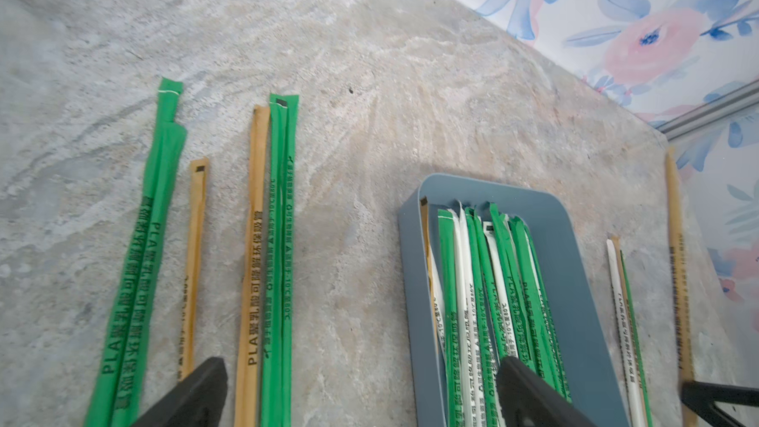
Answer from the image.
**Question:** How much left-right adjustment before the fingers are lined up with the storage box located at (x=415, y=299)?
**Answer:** right 3.6 centimetres

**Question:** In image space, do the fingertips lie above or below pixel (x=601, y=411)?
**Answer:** above

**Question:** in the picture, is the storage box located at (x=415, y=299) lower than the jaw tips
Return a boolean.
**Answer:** false

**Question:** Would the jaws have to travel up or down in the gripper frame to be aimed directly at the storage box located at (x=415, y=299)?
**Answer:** down

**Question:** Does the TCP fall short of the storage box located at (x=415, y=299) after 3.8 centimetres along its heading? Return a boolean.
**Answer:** true

